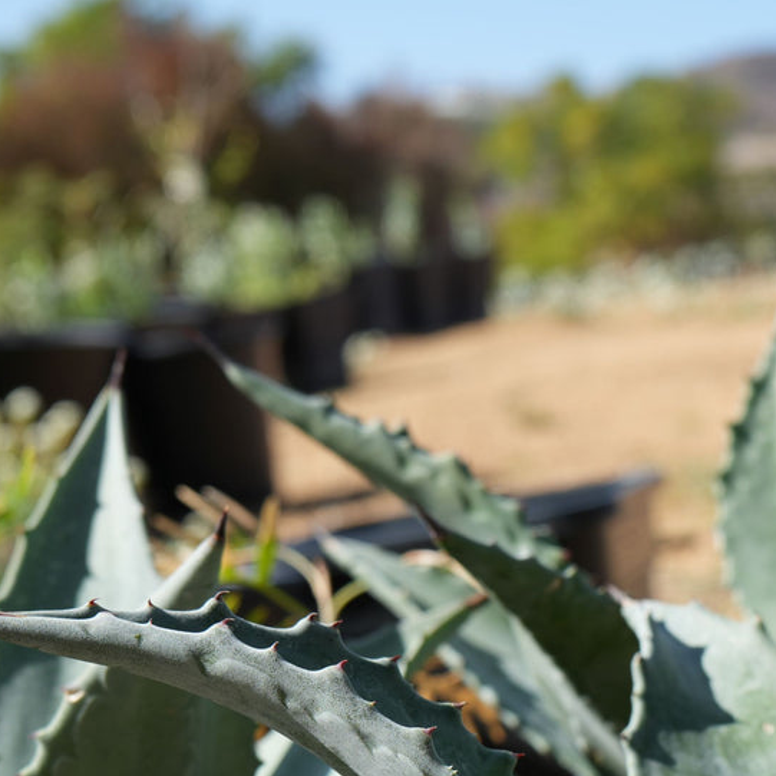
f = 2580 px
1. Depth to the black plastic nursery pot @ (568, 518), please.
I'd estimate 146.8 cm.
